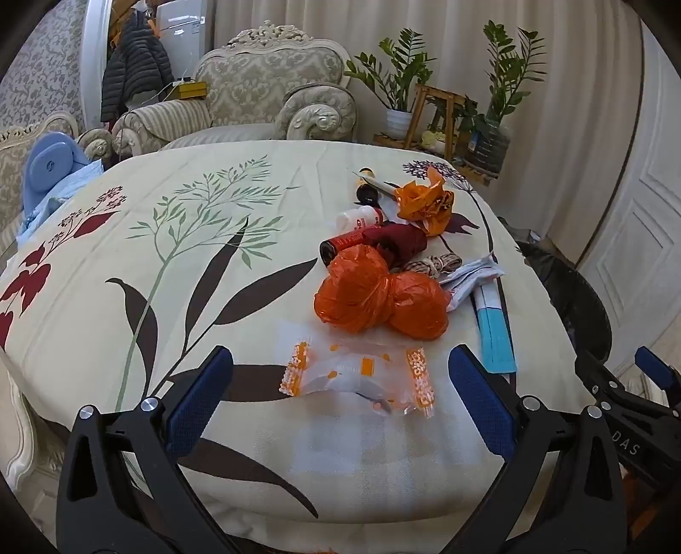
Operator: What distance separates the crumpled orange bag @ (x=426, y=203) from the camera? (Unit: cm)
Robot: ~20.3 cm.
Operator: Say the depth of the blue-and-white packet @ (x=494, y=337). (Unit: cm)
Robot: ~14.7 cm.
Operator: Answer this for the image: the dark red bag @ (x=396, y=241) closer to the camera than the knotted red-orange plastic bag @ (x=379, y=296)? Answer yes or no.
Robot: No.
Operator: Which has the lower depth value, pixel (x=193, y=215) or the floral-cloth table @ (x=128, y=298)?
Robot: The floral-cloth table @ (x=128, y=298).
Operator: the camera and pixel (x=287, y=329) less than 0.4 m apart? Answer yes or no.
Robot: Yes.
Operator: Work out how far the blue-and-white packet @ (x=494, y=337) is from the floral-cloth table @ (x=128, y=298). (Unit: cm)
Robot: ~26.9 cm.
